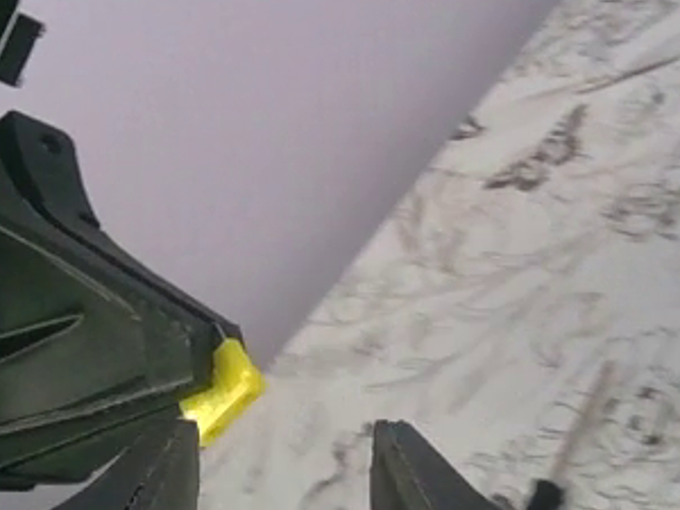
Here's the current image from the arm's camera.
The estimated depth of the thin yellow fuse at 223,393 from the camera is seven inches.
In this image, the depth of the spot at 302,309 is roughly thirty-one inches.
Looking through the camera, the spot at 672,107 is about twenty-three inches away.
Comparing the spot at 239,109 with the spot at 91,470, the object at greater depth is the spot at 239,109.
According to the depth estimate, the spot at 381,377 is twenty-four inches from the camera.
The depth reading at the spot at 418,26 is thirty-one inches.
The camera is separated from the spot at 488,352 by twenty-one inches.
